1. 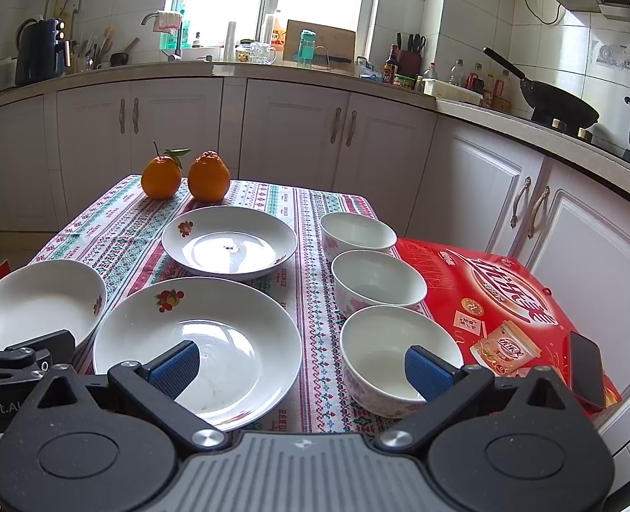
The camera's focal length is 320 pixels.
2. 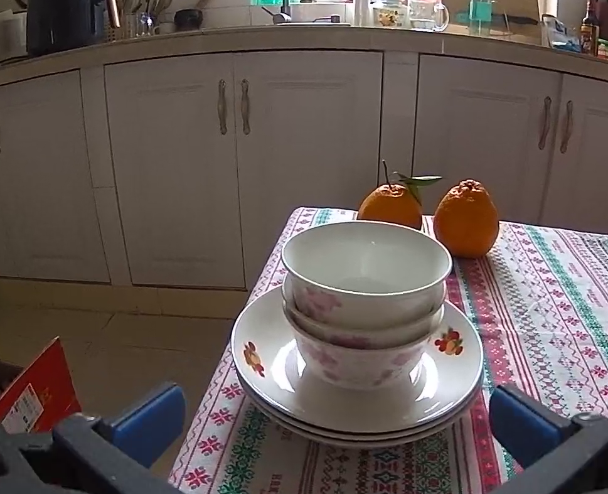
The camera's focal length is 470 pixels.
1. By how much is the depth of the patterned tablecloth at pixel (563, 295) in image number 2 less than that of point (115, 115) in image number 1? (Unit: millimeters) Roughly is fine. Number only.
515
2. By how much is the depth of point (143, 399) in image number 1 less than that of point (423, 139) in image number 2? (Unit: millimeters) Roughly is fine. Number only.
1072
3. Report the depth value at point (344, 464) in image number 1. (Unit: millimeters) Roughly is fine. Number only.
47
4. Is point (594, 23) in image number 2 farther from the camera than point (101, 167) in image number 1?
yes
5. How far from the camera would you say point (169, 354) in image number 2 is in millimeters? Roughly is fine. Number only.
1273
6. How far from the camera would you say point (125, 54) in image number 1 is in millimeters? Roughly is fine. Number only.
1185
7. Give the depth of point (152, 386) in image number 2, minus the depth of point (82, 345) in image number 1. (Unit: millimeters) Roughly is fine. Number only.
945
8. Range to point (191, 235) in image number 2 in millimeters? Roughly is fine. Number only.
1318
